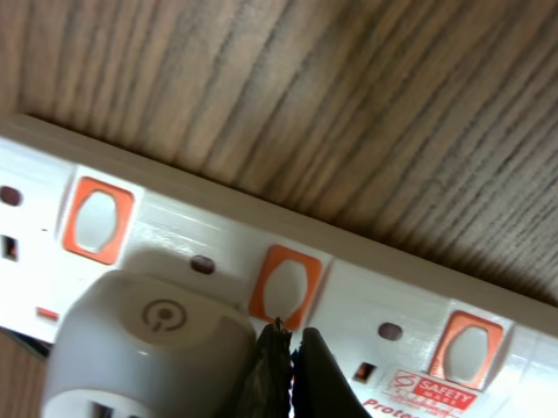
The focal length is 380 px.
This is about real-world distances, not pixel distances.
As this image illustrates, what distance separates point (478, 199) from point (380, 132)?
0.035m

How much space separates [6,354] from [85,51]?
0.144 meters

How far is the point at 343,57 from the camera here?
0.317 ft

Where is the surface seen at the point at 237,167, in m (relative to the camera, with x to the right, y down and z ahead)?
(-0.012, -0.012, 0.115)

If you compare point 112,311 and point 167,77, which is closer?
point 112,311

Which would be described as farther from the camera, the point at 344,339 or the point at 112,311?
the point at 344,339

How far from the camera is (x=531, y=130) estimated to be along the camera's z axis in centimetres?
9.7

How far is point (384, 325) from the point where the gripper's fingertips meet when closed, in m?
0.025

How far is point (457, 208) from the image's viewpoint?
0.109 m

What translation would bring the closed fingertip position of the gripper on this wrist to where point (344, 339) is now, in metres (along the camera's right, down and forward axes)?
(0.013, 0.002, 0.010)

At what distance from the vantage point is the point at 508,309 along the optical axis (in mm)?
105

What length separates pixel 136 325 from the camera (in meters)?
0.080

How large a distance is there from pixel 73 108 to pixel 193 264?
61 millimetres

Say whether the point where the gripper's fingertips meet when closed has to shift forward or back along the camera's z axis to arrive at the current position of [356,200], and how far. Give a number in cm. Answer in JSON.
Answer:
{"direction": "forward", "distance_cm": 1.8}

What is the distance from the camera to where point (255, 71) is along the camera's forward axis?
0.102 meters

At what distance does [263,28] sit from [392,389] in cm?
10.8

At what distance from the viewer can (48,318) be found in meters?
0.123

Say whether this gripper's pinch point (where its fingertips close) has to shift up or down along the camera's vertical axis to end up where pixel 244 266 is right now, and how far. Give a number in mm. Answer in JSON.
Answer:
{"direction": "up", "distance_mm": 19}

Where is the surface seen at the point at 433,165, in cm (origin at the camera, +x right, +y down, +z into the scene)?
(4.4, -1.2, 10.5)

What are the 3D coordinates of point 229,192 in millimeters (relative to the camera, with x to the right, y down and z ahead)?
(-15, -5, 114)

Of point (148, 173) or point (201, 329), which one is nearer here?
point (201, 329)

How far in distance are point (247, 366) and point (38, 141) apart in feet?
0.271

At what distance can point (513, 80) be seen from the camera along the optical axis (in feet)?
0.302

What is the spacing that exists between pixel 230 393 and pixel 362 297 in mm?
42

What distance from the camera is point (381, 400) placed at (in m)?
0.113
